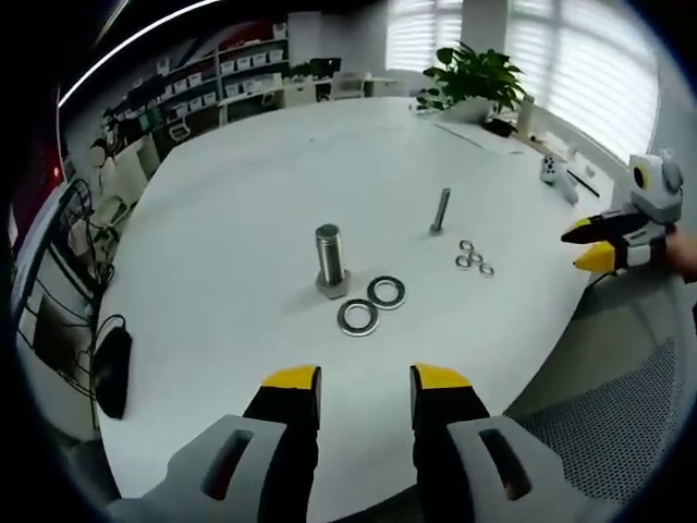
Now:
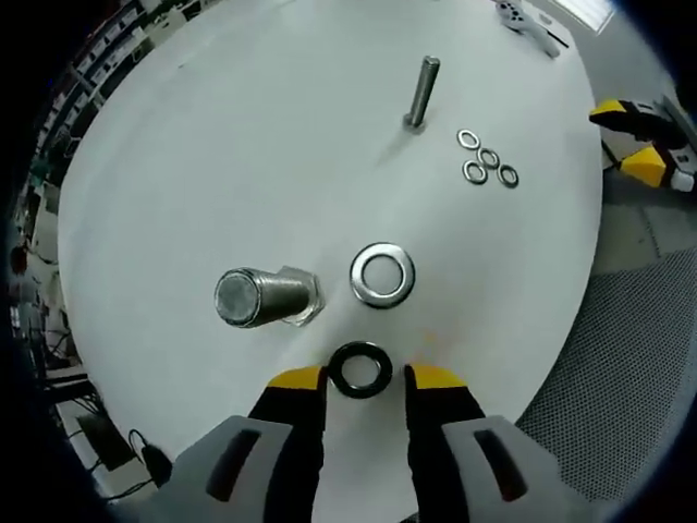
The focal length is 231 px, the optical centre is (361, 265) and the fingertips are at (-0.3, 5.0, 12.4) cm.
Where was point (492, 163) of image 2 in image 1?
[477, 260]
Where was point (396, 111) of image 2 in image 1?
[429, 221]
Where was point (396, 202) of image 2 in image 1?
[409, 262]
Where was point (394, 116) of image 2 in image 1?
[426, 223]
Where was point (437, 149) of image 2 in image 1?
[444, 245]
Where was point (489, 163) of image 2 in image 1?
[474, 260]
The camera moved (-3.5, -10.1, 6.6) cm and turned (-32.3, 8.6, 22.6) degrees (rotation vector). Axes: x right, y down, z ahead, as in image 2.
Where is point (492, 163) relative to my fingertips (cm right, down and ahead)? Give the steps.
Match in image 1: (477, 260)
Lens distortion: too large to triangulate
Depth ≈ 13.8 cm
Right of the camera ≈ 9.6 cm
Down from the camera ≈ -7.4 cm
From the fingertips = (right, down, depth) - fingertips = (9.6, -7.4, 13.8) - (-0.3, 5.0, 12.4) = (9.9, -12.4, 1.4) cm
Between the fingers? no
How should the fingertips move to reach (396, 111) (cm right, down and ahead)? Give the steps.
Match in image 1: (429, 221)
Lens distortion: too large to triangulate
Depth ≈ 14.3 cm
Right of the camera ≈ 2.6 cm
Down from the camera ≈ -11.4 cm
From the fingertips = (right, down, depth) - fingertips = (2.6, -11.4, 14.3) - (-0.3, 5.0, 12.4) = (2.9, -16.4, 1.9) cm
Between the fingers? no
